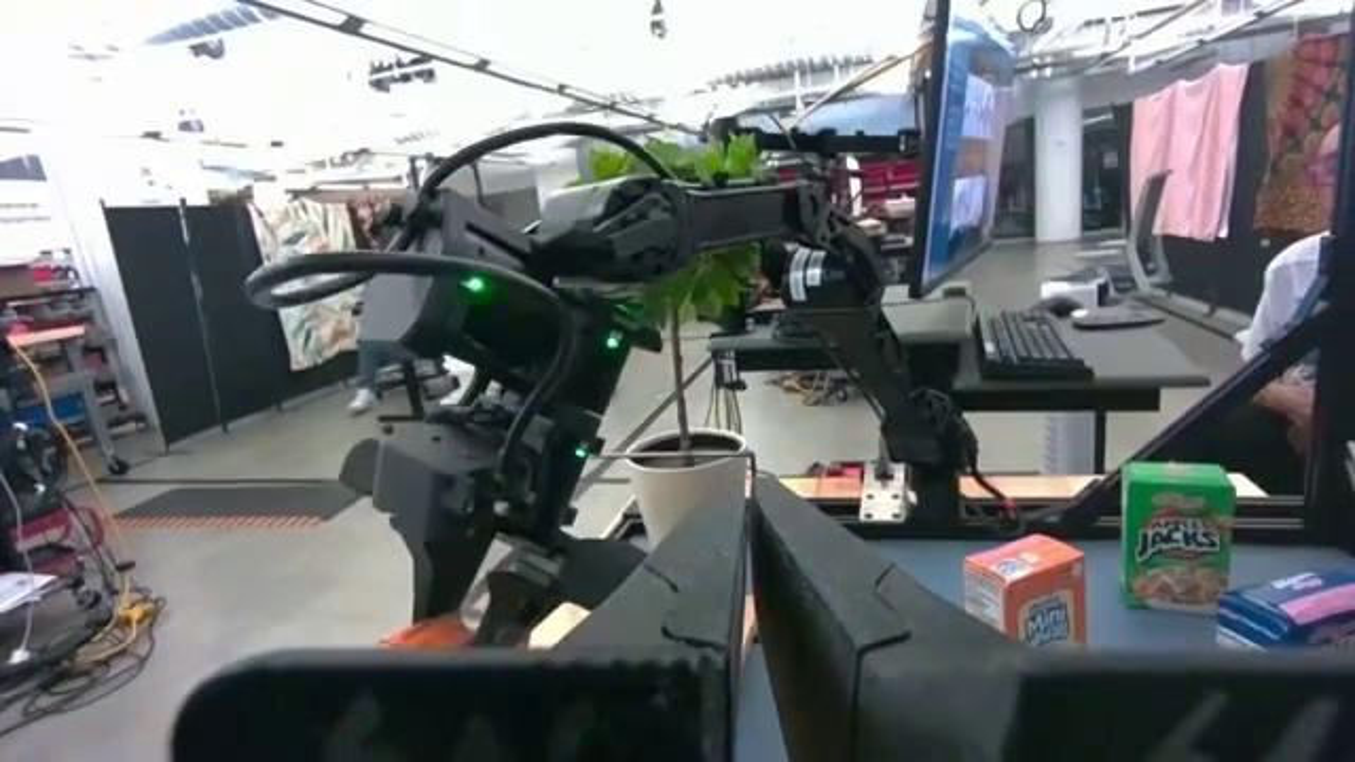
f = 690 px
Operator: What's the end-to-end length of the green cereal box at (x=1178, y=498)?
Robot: 12.5 centimeters.
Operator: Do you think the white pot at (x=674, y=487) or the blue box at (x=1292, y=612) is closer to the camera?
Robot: The blue box.
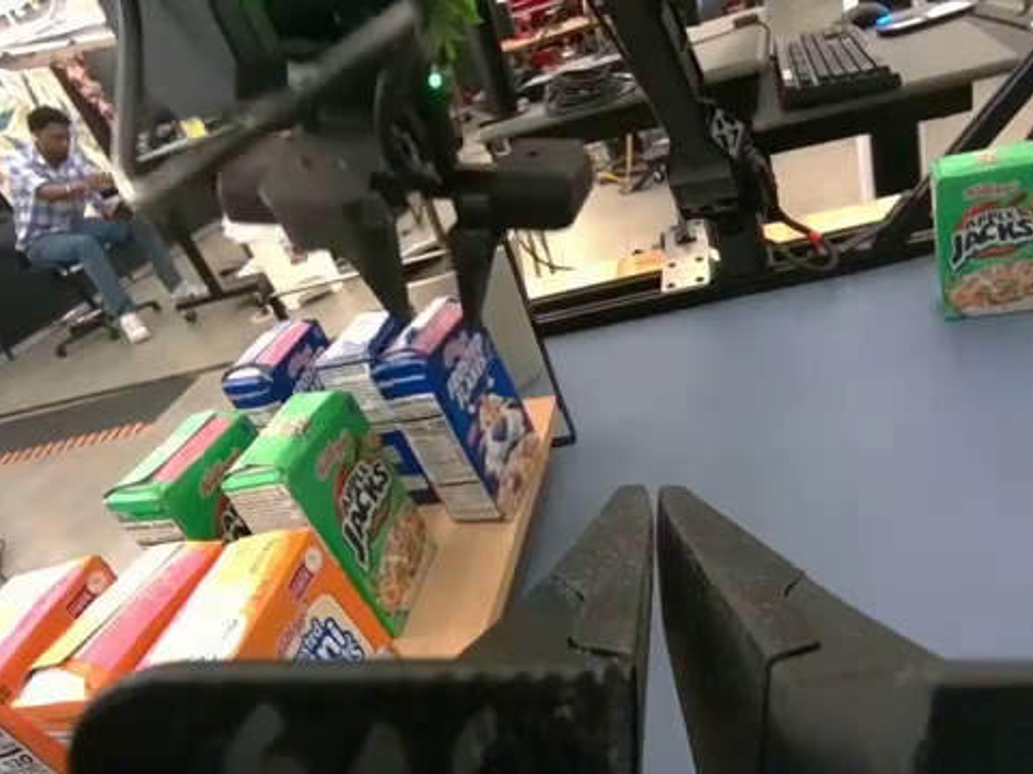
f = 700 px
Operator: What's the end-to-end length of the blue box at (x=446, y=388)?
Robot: 13.3 centimeters.
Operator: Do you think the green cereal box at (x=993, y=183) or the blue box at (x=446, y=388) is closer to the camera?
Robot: The blue box.
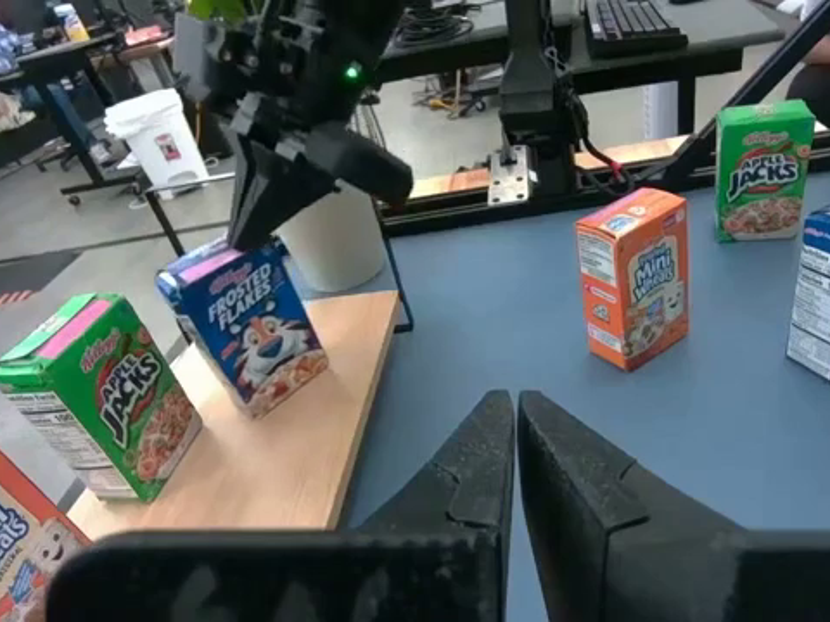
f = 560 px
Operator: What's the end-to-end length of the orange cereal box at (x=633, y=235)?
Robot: 12.9 centimeters.
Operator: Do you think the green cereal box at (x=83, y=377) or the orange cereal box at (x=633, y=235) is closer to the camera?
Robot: The green cereal box.
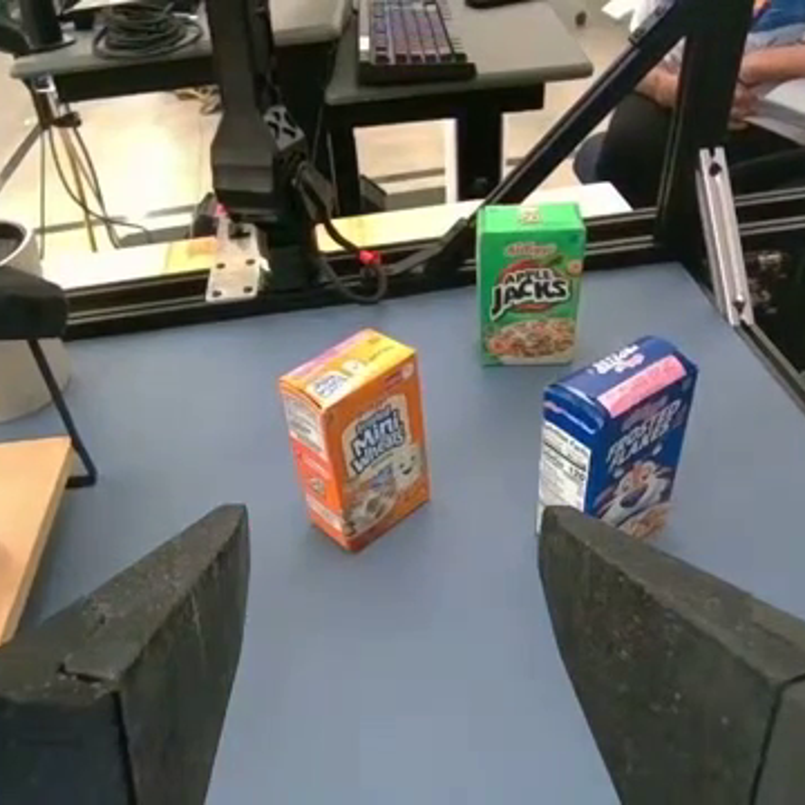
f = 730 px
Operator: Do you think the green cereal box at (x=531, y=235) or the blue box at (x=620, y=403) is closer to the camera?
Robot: The blue box.
